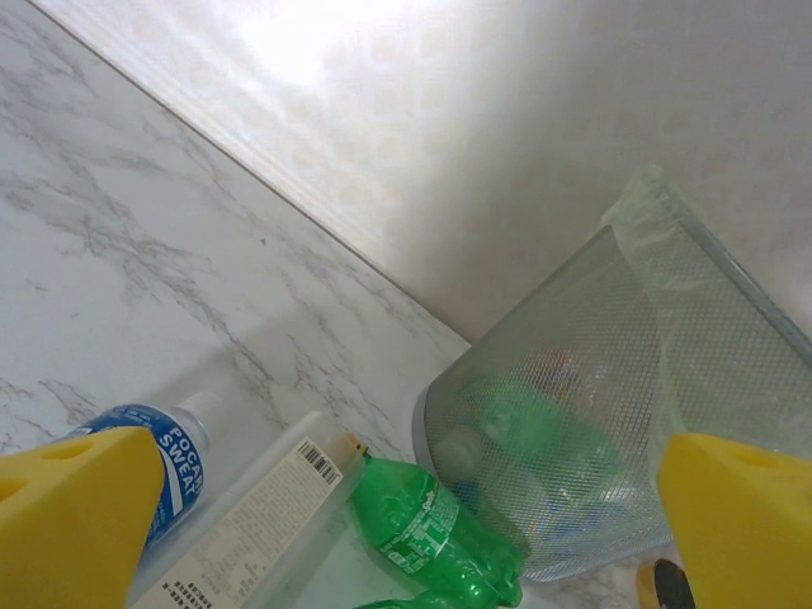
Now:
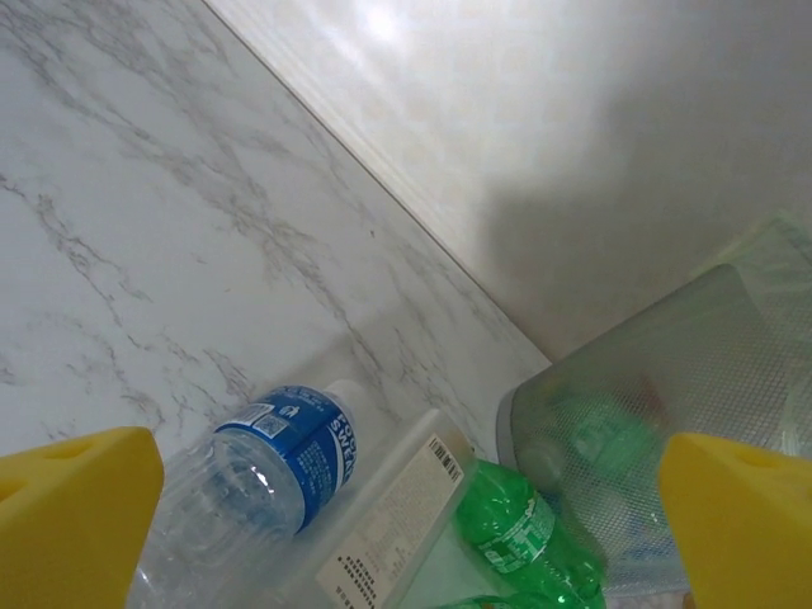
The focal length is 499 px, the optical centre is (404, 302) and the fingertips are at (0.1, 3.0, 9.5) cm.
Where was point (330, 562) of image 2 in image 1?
[153, 591]
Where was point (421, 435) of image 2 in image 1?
[292, 440]
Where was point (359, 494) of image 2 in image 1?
[209, 510]
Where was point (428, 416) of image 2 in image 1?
[305, 420]
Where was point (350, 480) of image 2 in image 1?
[201, 496]
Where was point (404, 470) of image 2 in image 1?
[263, 479]
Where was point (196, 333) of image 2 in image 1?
[29, 364]
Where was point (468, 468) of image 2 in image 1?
[349, 469]
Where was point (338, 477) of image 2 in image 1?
[172, 496]
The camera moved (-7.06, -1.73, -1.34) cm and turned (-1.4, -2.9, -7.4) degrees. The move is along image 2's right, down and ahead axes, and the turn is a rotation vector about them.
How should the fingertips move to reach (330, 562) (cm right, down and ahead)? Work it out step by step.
Same point in image 1: (153, 591)
Lens distortion: small
Without the rotation = (153, 591) rotated by (1.4, 2.9, 7.4) degrees = (154, 536)
Parallax in x = 154 - 330 = -176 px
Pixels from centre = 154 - 404 = -250 px
Depth = (focal length * move right - pixels from centre * move ahead) / parallax = (499 * (-7.06) - (-250) * (-1.34)) / (-176) = (-3522.94 - 335) / (-176) = -3857.94 / (-176) = 21.9 cm
Right of the camera ≈ -3.3 cm
Down from the camera ≈ 11.6 cm
Offset = (right, down, depth) - fingertips = (-3.3, 11.6, 21.9) - (0.1, 3.0, 9.5) = (-3.4, 8.6, 12.4) cm
Between the fingers? no
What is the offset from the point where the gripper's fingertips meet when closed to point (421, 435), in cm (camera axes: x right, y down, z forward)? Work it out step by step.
Same point in image 1: (292, 440)
Lens distortion: small
Without the rotation = (292, 440) rotated by (1.4, 2.9, 7.4) degrees = (303, 412)
Parallax in x = 303 - 421 = -118 px
Pixels from centre = 303 - 404 = -101 px
Depth = (focal length * move right - pixels from centre * move ahead) / parallax = (499 * (-7.06) - (-101) * (-1.34)) / (-118) = (-3522.94 - 135.34) / (-118) = -3658.28 / (-118) = 31.0 cm
Right of the camera = (x - centre x) * depth / focal length = (421 - 404) * 31.0 / 499 = 1.1 cm
Down from the camera = (y - centre y) * depth / focal length = (435 - 302) * 31.0 / 499 = 8.3 cm
Offset = (right, down, depth) - fingertips = (1.1, 8.3, 31.0) - (0.1, 3.0, 9.5) = (1.0, 5.3, 21.5) cm
Between the fingers? no
